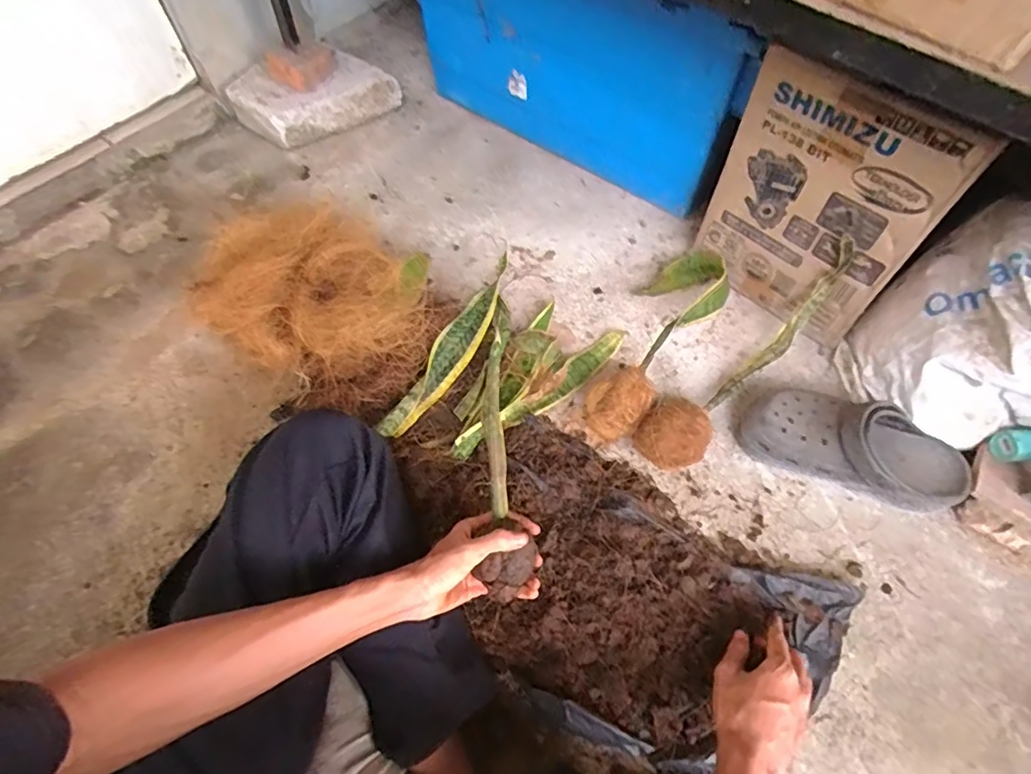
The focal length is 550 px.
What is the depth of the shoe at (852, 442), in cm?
62.3
